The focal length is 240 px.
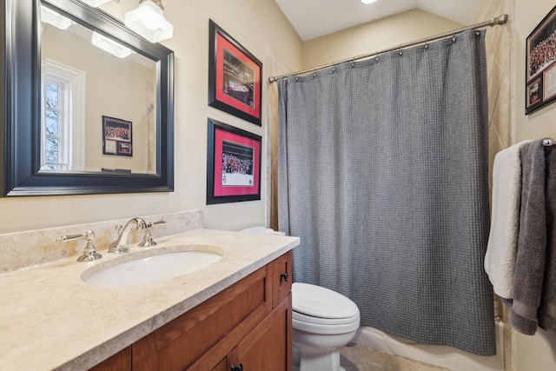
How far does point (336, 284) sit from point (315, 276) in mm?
162

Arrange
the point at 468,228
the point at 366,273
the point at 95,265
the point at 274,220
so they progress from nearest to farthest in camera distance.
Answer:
the point at 95,265 < the point at 468,228 < the point at 366,273 < the point at 274,220

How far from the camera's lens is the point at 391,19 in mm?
2152

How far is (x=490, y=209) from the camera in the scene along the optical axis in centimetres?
136

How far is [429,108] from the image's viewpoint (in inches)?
57.7

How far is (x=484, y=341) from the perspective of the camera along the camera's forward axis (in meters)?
1.31

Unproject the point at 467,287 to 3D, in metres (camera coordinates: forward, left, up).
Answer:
(1.33, -1.04, -0.56)

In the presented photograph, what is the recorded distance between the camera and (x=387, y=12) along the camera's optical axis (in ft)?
6.92

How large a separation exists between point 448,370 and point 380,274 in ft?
2.10

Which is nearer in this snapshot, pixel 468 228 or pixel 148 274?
pixel 148 274

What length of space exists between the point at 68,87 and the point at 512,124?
193 centimetres

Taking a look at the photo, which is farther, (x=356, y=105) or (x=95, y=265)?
(x=356, y=105)

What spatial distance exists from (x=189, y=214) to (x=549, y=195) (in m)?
1.38

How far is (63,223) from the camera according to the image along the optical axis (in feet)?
2.58

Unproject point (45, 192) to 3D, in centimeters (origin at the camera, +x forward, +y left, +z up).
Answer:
(74, 70, -2)

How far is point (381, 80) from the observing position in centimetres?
161

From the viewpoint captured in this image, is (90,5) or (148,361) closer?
(148,361)

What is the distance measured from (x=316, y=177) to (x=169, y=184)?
1043 millimetres

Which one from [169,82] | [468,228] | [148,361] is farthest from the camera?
[468,228]

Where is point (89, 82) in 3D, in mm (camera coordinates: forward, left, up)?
(860, 666, 366)

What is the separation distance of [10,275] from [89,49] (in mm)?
751

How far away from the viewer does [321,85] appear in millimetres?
1802

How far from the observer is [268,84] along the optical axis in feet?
6.35
